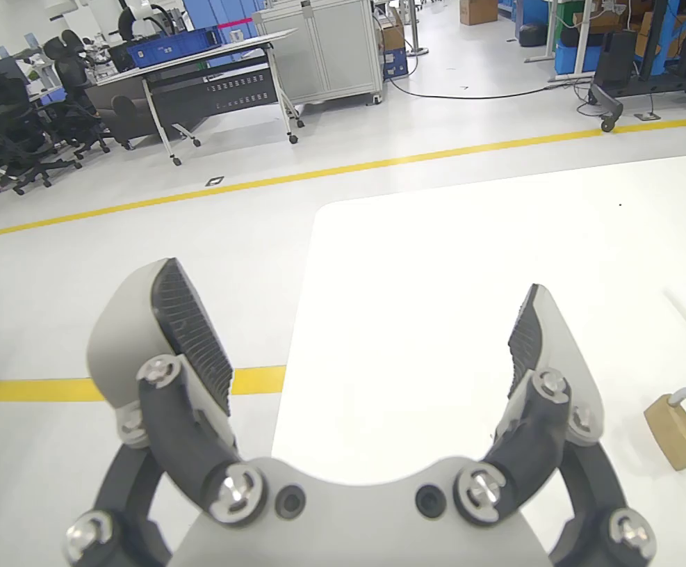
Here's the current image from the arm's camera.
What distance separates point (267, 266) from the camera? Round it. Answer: 171 cm.
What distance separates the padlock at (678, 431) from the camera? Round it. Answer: 20 cm.
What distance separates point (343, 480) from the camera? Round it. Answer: 26 cm.
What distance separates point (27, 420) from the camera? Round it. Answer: 139 cm.
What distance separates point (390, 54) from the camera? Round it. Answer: 327 cm.
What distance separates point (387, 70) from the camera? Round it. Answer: 338 cm.
